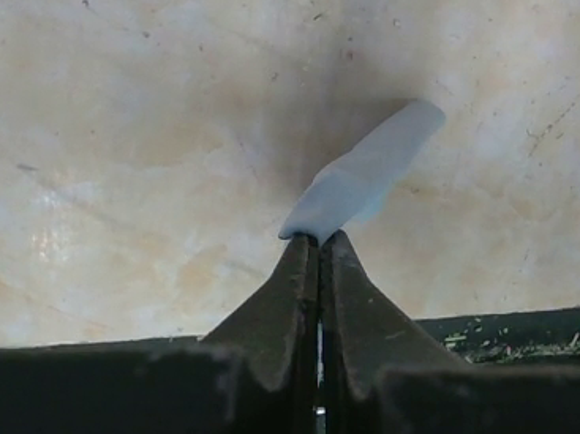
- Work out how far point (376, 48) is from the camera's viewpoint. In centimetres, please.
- About 23.3 centimetres.
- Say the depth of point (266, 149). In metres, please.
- It's 0.236 metres away.
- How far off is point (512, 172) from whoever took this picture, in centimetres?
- It's roughly 27.8 centimetres from the lens.
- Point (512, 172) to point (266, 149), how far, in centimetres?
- About 11.9 centimetres.
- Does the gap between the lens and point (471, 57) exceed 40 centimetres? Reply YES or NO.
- NO.
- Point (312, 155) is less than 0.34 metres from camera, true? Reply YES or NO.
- YES.
